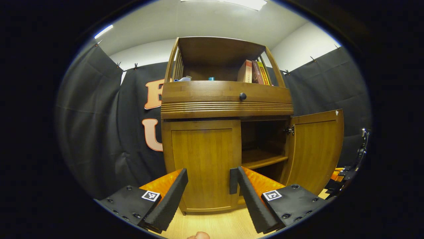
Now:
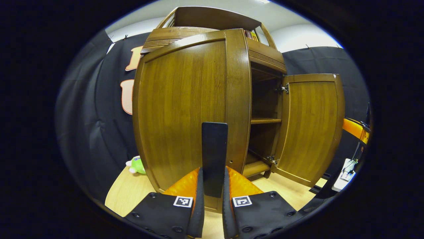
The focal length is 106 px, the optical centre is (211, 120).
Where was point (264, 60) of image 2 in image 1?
[271, 109]
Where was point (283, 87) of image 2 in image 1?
[289, 129]
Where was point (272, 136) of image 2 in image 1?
[280, 170]
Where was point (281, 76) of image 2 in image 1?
[288, 118]
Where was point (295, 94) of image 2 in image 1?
[299, 135]
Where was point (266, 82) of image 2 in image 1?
[276, 121]
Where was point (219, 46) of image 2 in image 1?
[228, 135]
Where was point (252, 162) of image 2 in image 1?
hidden
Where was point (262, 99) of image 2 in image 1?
[273, 137]
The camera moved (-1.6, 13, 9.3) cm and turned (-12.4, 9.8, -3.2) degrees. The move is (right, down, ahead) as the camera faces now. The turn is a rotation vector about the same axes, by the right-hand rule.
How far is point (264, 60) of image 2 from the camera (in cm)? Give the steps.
In image 1: (271, 109)
Lens distortion: too large to triangulate
Depth ≈ 30.0 cm
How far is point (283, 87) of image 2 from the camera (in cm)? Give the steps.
In image 1: (289, 129)
Lens distortion: too large to triangulate
Depth ≈ 35.2 cm
